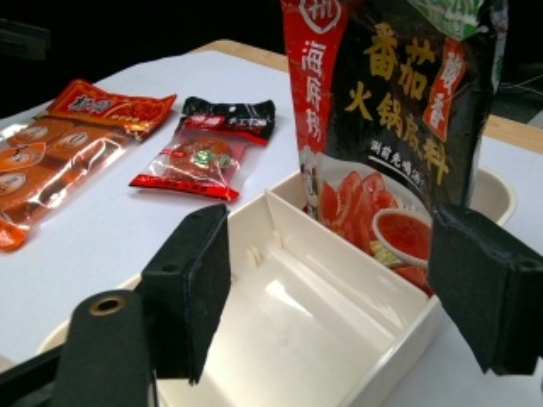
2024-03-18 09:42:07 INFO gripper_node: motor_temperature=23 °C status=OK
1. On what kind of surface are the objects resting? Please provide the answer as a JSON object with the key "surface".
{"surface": "a table with a white top or covering"}
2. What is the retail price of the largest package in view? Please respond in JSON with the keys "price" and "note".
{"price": null, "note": "The price cannot be determined from the photo."}
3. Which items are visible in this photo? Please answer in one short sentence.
The photo shows three packaged food products, an off-white divided container and black gripper fingers.
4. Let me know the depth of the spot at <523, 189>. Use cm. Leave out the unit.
29.6
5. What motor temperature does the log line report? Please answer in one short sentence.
The log line reports a motor temperature of 23 °C.
